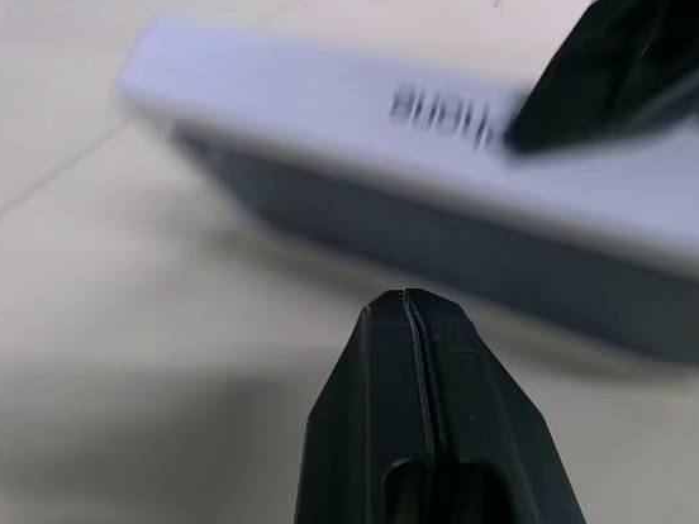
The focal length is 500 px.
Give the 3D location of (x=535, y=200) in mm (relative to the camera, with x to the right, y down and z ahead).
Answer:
(37, -12, 98)

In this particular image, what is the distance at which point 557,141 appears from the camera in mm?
96

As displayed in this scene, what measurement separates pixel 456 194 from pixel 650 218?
0.037 metres

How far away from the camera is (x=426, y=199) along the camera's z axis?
0.359 ft

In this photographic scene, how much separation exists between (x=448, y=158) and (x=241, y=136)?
4.8 cm

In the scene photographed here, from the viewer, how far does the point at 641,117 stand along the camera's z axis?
0.088 metres

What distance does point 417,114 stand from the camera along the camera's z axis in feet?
0.359

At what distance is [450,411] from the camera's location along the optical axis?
6.0cm

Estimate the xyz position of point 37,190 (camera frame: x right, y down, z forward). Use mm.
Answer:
(-129, -30, 207)

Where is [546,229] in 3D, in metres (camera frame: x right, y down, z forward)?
(0.041, -0.007, 0.102)

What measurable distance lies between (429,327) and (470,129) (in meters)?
0.049

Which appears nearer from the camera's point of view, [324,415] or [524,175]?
[324,415]

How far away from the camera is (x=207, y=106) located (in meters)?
0.117

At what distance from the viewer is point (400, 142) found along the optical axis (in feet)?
0.355

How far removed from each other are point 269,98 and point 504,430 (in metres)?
0.088

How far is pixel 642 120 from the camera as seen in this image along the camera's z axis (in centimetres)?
8.8

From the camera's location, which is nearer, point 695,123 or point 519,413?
point 519,413

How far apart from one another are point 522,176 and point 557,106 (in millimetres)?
14

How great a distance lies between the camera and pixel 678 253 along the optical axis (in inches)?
3.63

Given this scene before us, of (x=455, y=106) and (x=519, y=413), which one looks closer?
(x=519, y=413)
